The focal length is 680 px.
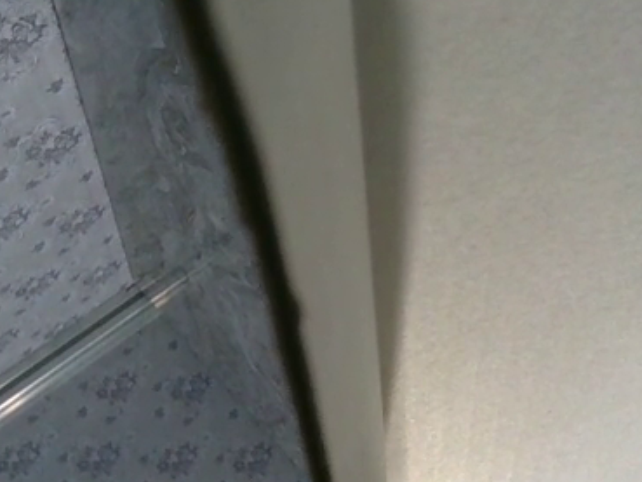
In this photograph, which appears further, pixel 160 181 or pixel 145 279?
pixel 145 279

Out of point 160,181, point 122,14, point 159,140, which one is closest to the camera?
point 122,14

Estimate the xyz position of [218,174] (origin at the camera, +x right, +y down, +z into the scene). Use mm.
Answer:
(-63, -40, 431)

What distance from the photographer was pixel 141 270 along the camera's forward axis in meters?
0.782

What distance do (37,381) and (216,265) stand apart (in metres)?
0.382

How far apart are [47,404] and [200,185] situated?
0.470m

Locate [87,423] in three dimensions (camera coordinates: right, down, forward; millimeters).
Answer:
(-271, 213, 792)

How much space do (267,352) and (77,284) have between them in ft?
0.939

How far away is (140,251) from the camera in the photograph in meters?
0.727

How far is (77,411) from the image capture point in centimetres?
79.8

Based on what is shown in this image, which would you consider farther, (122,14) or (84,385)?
(84,385)

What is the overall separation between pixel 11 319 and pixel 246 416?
280 mm

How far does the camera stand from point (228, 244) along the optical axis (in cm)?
49.2

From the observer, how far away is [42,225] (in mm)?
645

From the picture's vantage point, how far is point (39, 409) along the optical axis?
0.794 metres

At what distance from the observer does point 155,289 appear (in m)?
0.783

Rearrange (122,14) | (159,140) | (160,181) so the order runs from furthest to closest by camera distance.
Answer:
(160,181), (159,140), (122,14)

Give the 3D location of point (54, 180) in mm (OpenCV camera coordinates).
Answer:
(-230, -51, 614)

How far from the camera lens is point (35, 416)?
790 mm

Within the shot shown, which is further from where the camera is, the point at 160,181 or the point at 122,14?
the point at 160,181

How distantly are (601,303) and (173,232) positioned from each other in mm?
500

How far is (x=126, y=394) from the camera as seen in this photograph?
32.05 inches

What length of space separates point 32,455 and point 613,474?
0.754m
